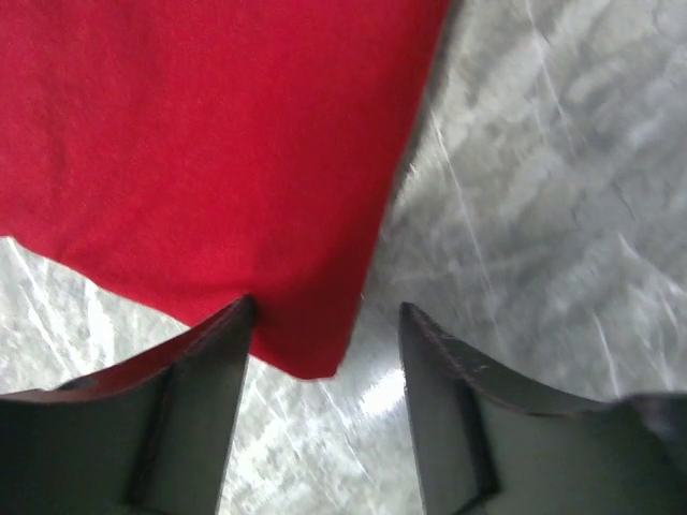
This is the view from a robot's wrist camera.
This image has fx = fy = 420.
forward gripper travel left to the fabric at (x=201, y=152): 4.6 centimeters
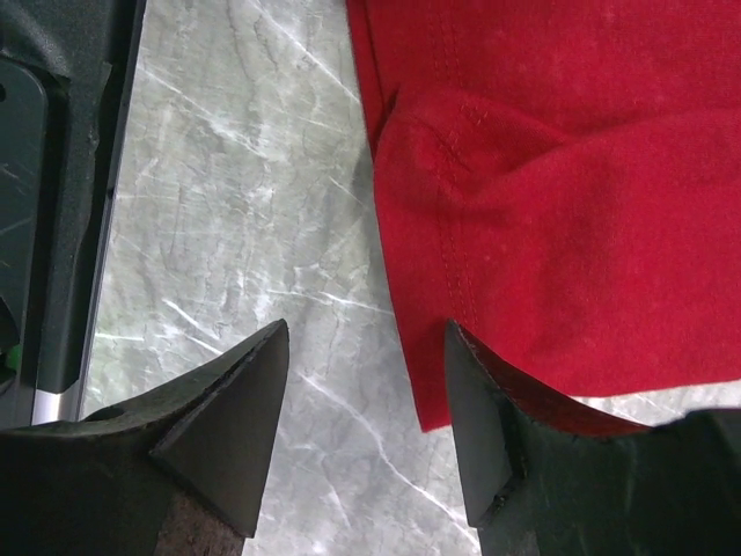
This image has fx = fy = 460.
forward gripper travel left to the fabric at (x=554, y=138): 4.3 centimeters
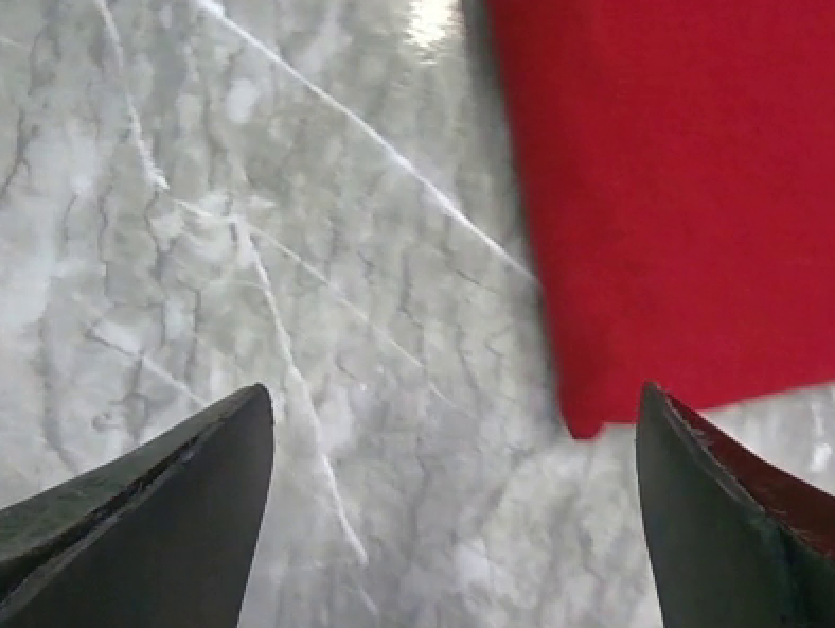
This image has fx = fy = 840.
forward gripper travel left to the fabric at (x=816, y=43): 10.7 centimeters
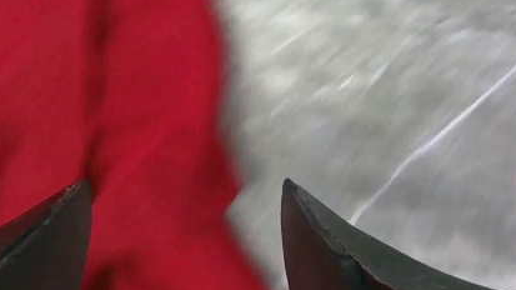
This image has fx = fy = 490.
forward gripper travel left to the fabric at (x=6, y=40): 8.0 centimeters
